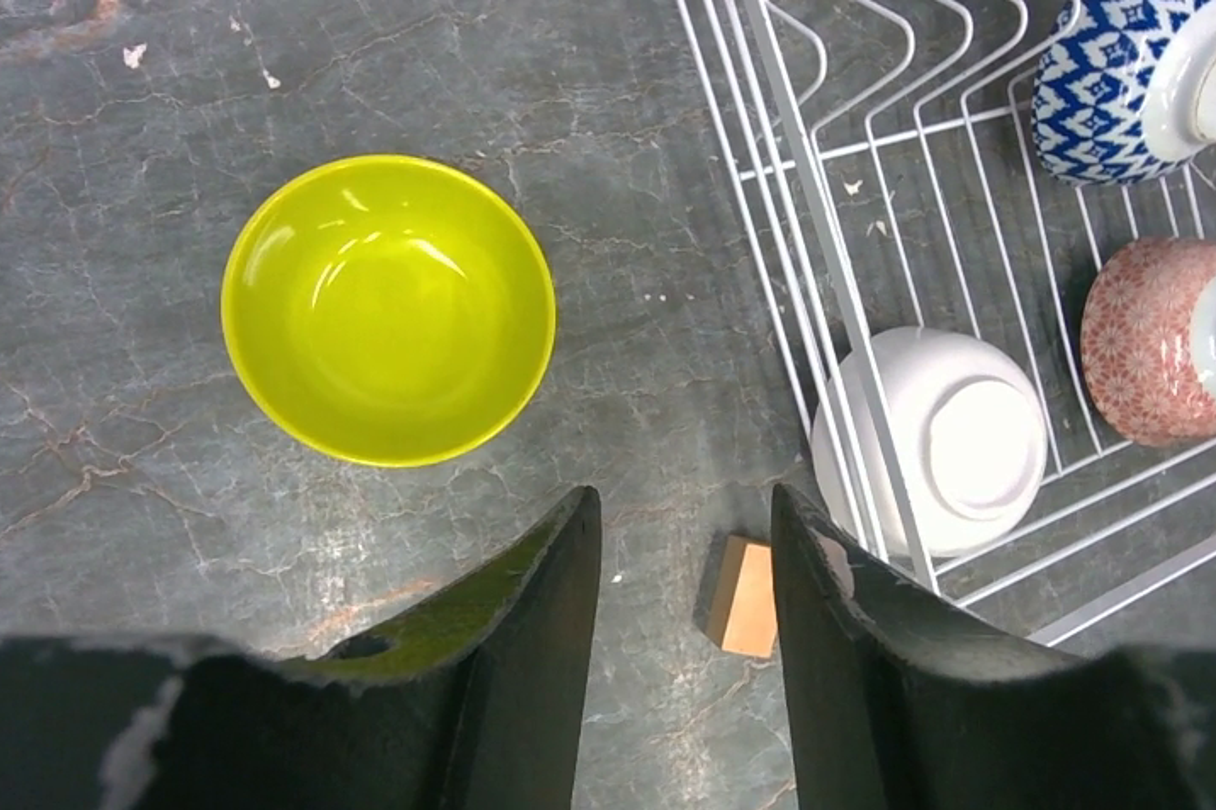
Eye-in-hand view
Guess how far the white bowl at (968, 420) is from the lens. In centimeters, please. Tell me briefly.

Seen from the camera, the white bowl at (968, 420) lies at a depth of 30.2 centimeters.

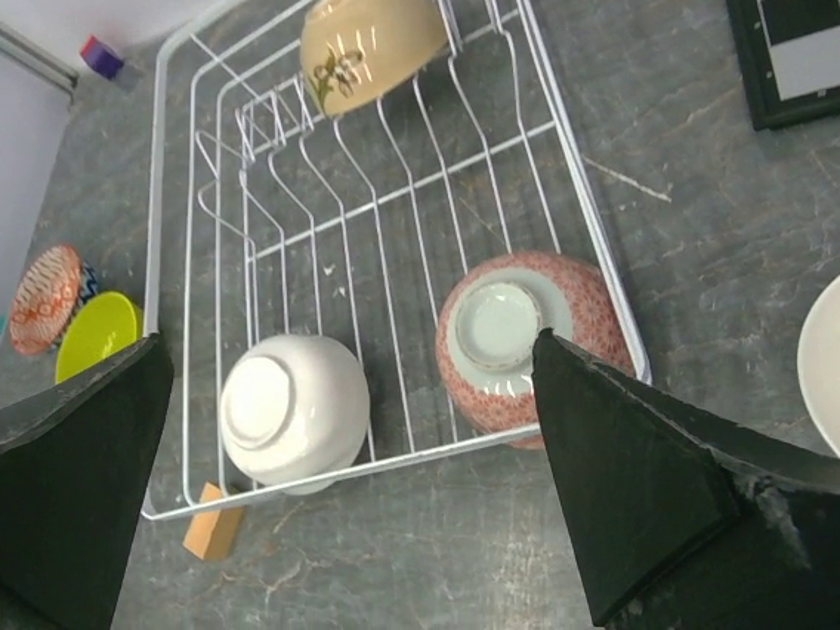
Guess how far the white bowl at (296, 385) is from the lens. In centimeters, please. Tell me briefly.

Seen from the camera, the white bowl at (296, 385) lies at a depth of 40.2 centimeters.

